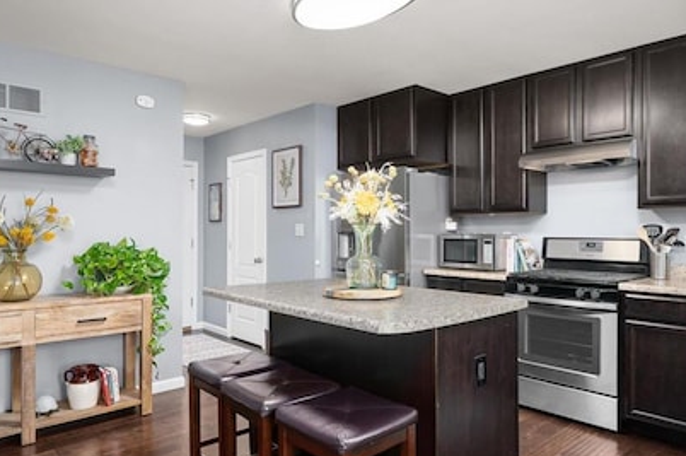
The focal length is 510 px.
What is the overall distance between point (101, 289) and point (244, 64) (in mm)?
1822

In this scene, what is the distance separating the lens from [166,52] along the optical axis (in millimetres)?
3543

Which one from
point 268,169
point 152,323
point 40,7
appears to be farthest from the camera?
point 268,169

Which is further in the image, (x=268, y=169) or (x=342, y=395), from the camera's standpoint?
(x=268, y=169)

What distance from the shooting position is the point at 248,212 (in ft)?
18.7

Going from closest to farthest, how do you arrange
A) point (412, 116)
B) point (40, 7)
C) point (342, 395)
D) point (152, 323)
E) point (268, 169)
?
point (342, 395) → point (40, 7) → point (152, 323) → point (412, 116) → point (268, 169)

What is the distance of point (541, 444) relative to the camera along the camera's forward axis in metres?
2.79

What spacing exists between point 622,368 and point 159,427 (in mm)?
2899

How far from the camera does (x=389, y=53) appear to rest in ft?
11.4

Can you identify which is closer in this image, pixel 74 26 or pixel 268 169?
pixel 74 26

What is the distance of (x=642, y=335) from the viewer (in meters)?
2.83

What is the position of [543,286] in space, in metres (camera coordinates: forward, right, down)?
(3.32, 1.36, 0.40)

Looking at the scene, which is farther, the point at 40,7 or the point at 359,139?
the point at 359,139

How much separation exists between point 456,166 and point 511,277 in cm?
125

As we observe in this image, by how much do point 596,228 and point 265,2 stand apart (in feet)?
9.03

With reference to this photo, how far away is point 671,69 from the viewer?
3073 millimetres

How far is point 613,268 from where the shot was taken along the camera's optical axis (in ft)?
11.6

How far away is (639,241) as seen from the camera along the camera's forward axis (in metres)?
3.44

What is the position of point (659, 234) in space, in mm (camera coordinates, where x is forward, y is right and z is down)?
(3230, 2100, 48)

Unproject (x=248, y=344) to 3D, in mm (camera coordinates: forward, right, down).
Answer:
(5573, -1028, 1288)

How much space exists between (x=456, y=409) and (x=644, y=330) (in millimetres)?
1659

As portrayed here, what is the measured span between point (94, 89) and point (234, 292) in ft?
7.26

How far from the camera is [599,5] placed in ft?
8.86
